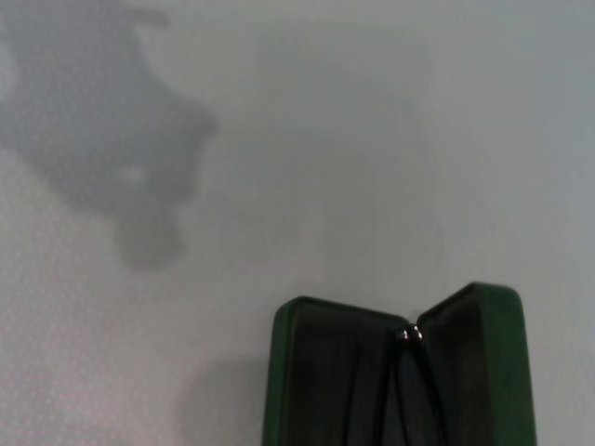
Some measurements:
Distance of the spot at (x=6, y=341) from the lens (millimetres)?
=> 182
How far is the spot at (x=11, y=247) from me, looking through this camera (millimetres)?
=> 193
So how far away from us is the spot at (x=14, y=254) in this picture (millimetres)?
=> 193
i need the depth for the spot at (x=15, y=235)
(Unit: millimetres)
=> 195
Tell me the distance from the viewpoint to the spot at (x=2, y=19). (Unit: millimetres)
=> 220
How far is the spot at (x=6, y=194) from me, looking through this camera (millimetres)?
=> 197
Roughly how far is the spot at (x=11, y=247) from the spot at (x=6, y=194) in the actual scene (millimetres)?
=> 19
